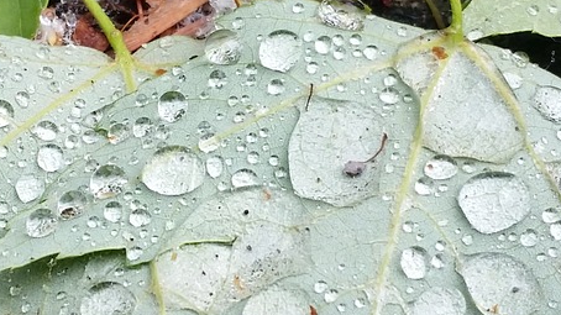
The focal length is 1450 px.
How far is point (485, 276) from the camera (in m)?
0.160
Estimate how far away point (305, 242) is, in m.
0.161
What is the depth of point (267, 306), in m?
0.157
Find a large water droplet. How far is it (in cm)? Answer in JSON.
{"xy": [460, 108], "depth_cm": 16.9}
